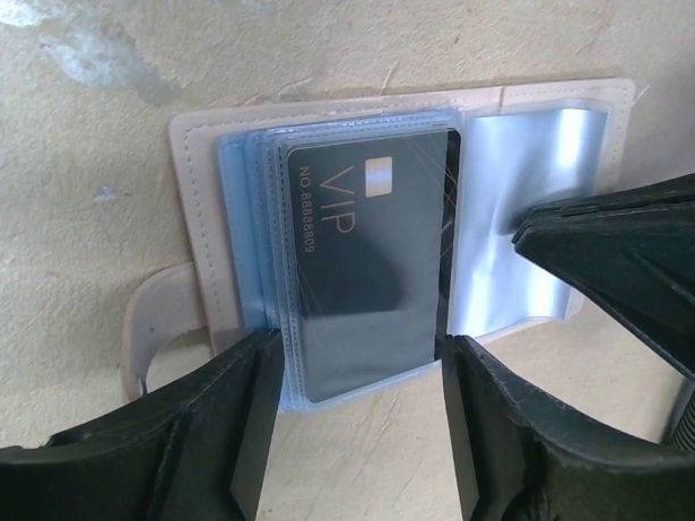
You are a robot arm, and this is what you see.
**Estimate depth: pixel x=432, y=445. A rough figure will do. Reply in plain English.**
It's 0.23 metres away.

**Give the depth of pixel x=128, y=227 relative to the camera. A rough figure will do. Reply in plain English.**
0.13 metres or so.

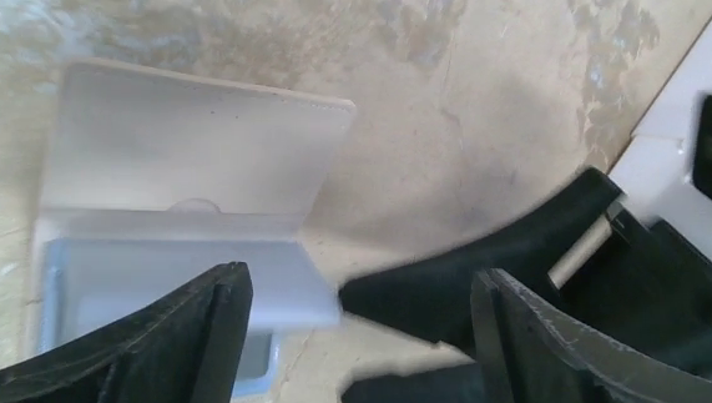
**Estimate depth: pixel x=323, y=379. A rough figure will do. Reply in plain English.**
It's 0.29 metres away.

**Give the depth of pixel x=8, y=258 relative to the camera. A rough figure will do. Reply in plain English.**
0.20 metres or so.

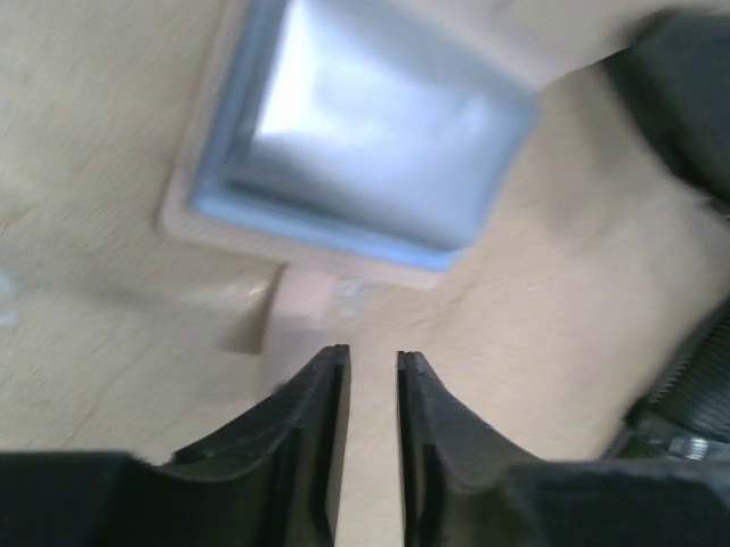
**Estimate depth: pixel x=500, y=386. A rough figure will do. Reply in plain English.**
It's 0.26 metres away.

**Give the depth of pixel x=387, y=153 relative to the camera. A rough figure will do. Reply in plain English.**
0.14 metres or so.

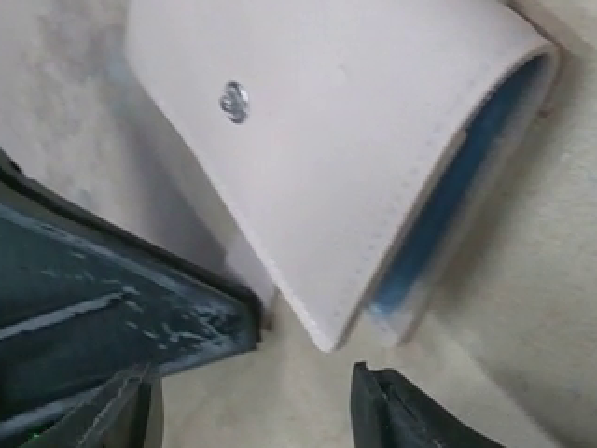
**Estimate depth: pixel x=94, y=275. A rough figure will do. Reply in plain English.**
It's 0.20 metres away.

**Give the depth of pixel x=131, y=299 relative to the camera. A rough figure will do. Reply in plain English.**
0.21 metres or so.

